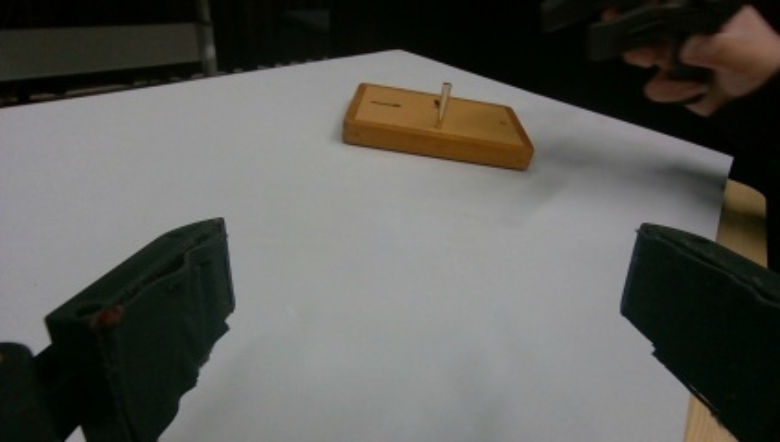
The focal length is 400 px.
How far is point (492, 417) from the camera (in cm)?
16.5
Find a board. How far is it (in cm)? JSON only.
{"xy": [405, 129], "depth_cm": 34.2}
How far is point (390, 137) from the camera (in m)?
0.343
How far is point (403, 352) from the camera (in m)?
0.185
